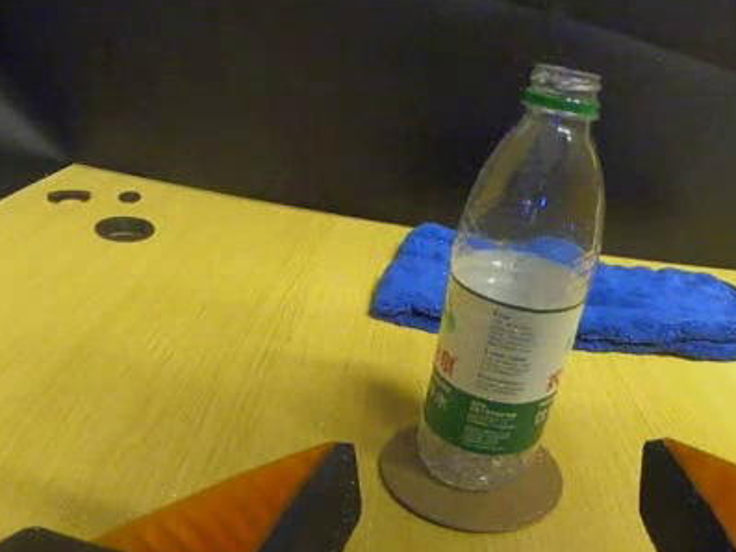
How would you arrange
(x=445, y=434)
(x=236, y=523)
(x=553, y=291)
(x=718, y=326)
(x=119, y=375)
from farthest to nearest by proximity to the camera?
(x=718, y=326), (x=119, y=375), (x=445, y=434), (x=553, y=291), (x=236, y=523)

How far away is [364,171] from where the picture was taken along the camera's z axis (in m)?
0.571

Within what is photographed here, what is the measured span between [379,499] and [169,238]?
0.326 metres

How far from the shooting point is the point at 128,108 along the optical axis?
21.65 inches

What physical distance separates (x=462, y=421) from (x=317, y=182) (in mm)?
377

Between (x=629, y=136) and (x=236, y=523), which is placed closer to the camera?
(x=236, y=523)

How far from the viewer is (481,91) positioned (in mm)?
509

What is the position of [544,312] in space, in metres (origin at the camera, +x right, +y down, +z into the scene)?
(0.070, 0.018, 0.231)

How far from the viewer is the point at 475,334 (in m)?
0.243

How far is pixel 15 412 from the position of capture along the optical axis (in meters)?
0.279

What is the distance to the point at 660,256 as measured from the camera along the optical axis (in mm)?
600

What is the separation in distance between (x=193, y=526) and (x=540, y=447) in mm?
252

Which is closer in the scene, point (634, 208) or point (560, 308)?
point (560, 308)

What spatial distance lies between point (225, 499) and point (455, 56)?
47.6cm

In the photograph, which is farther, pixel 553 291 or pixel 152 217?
pixel 152 217

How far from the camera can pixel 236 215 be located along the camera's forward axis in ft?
1.859

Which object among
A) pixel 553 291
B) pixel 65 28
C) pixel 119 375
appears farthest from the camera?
pixel 65 28

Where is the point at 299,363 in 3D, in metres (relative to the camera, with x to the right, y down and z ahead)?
(-0.045, 0.064, 0.374)

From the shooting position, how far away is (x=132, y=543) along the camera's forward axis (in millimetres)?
103

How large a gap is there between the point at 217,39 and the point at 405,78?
18.3cm

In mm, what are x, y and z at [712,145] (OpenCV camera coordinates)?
(352, -145, 519)

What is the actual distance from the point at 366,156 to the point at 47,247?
0.313 meters

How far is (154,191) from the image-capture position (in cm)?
58.6
